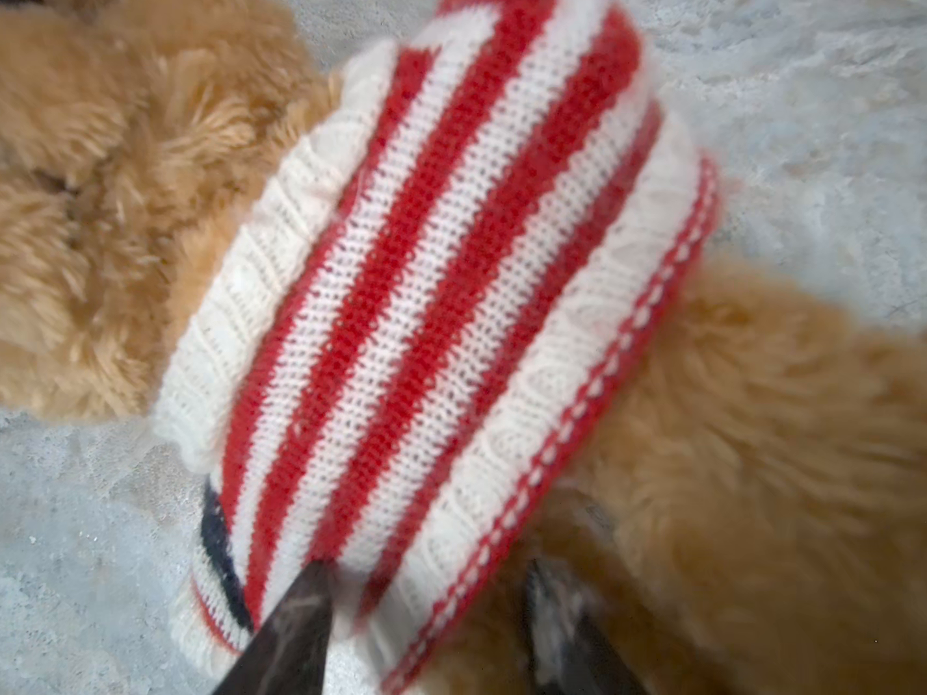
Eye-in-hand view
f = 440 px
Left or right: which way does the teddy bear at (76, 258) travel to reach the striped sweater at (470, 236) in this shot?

right

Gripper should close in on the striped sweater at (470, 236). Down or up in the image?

up

